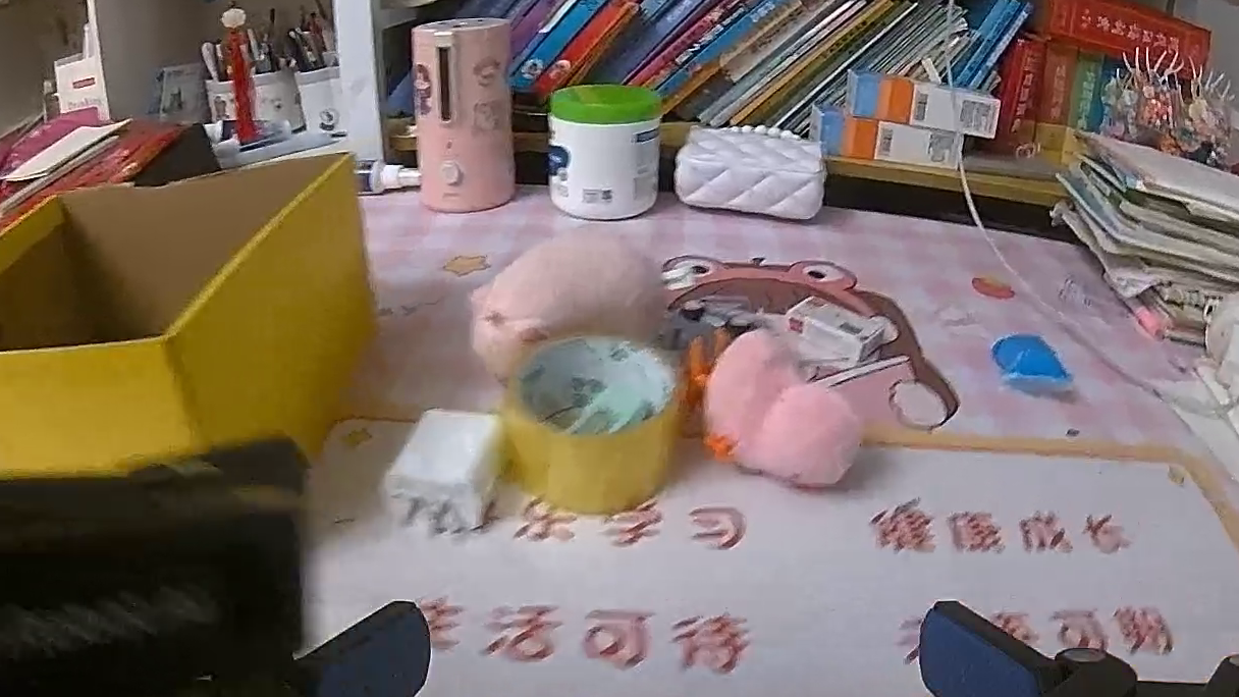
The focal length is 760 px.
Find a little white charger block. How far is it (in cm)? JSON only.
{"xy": [444, 470], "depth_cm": 31.2}
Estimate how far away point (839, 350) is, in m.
0.45
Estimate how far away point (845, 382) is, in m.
0.43
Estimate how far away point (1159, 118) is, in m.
0.61
